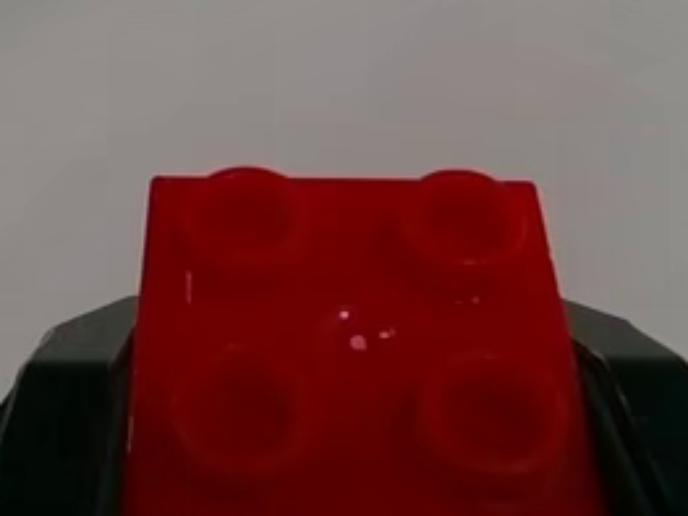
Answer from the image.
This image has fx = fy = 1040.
<question>Compute the depth of pixel (234, 349) in camera coordinates. (in mm)</question>
<answer>70 mm.</answer>
<question>The small red studded plastic brick at pixel (344, 433) — depth, in mm?</question>
<answer>70 mm.</answer>
<question>What's the camera depth reading for pixel (357, 446), in mm?</question>
<answer>69 mm.</answer>
<question>How much distance lies between pixel (380, 394) and the small red studded plastic brick at pixel (344, 433), point to point, in mm?</question>
<answer>4 mm.</answer>
